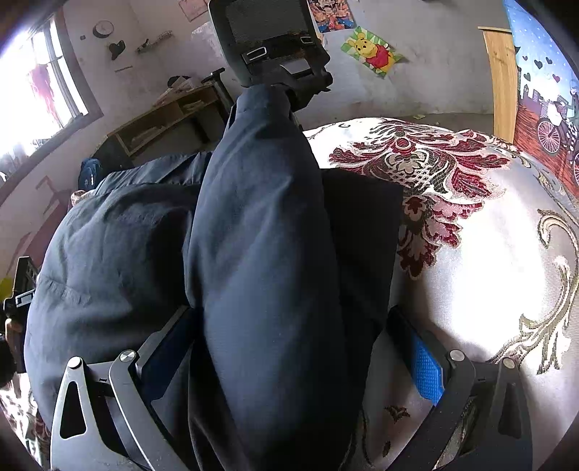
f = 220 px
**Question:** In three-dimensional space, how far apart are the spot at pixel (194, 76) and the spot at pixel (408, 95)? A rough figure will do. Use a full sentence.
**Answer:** The straight-line distance between the spot at pixel (194, 76) and the spot at pixel (408, 95) is 68 inches.

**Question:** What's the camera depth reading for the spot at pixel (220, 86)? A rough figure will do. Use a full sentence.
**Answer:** Looking through the camera, the spot at pixel (220, 86) is about 30 inches away.

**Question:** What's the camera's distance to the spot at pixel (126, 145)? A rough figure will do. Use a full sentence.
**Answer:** The depth of the spot at pixel (126, 145) is 29 inches.

